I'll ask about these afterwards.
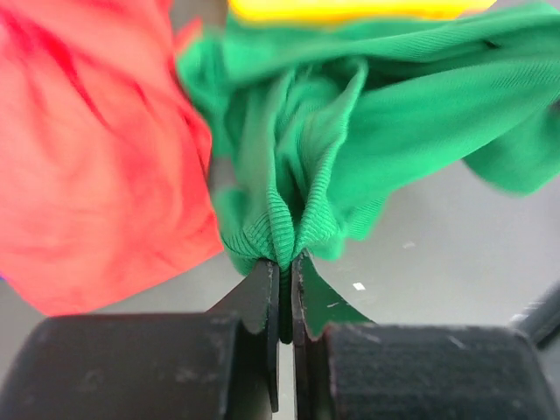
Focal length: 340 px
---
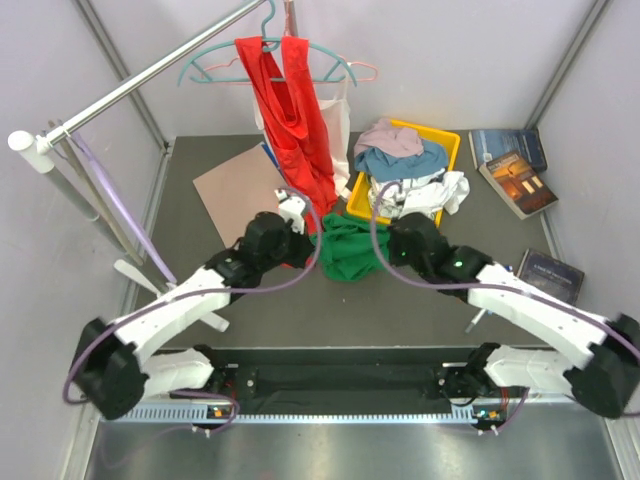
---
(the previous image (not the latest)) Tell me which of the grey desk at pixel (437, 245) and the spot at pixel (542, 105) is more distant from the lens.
grey desk at pixel (437, 245)
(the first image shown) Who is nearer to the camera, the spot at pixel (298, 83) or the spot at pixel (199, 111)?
spot at pixel (298, 83)
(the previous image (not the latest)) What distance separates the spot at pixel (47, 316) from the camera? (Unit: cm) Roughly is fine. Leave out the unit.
25
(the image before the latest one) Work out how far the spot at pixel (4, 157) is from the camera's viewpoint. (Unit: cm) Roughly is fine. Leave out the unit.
20
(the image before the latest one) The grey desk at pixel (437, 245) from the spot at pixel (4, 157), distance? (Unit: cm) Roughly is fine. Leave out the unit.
34
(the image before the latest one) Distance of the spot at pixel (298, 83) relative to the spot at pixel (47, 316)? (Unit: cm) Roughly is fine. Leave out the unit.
24
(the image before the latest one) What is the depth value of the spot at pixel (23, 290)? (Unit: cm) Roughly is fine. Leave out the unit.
23
